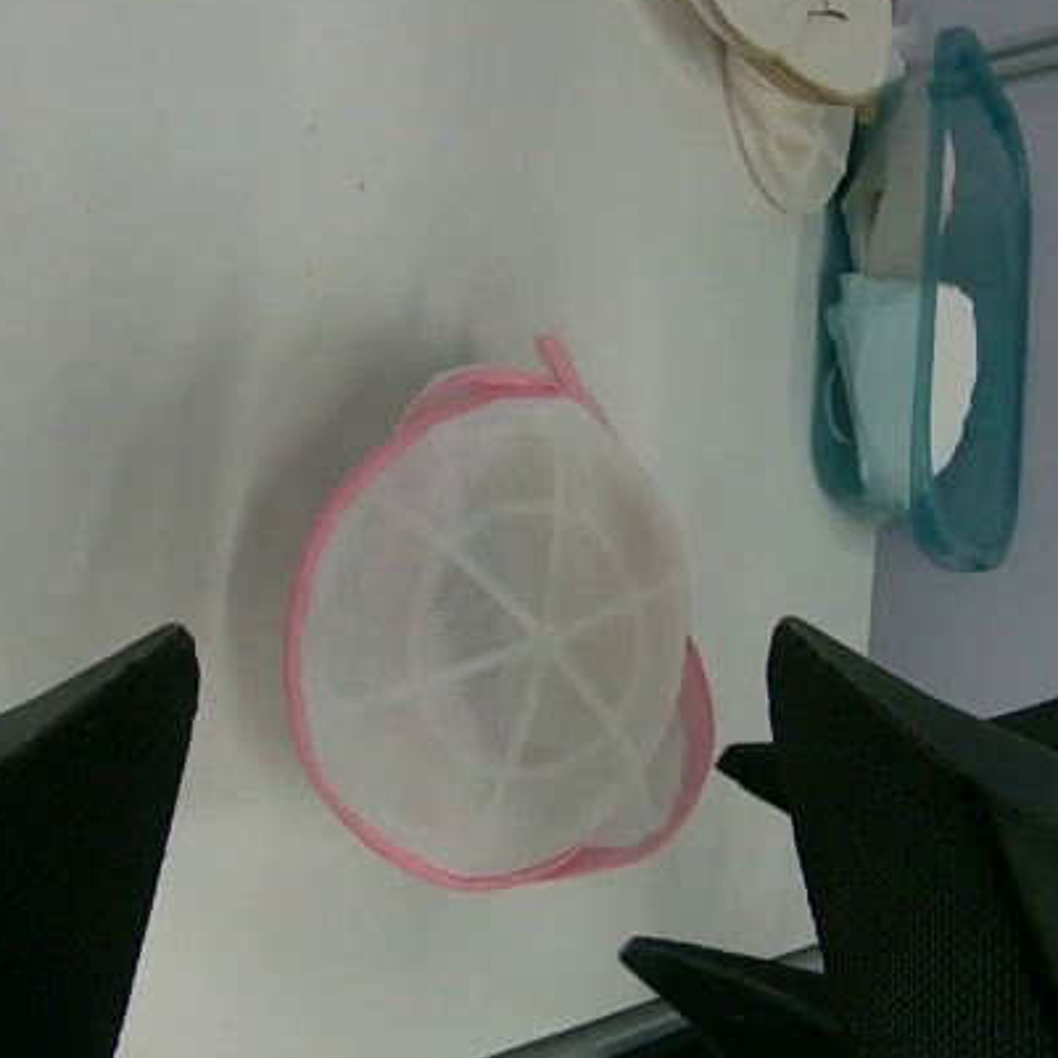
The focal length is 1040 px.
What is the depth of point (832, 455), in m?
0.724
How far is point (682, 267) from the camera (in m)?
0.574
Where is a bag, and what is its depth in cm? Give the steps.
Position in the image: (497, 655)
Edges: (441, 374), (527, 882)
Apparent size = √((527 − 441)² + (882 − 374)²) = 515 px
Actual size ≈ 17.5 cm
Distance = focal length × actual size ÷ apparent size = 1040 × 17.5 ÷ 515 = 35.3 cm
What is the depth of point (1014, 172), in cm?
83.4
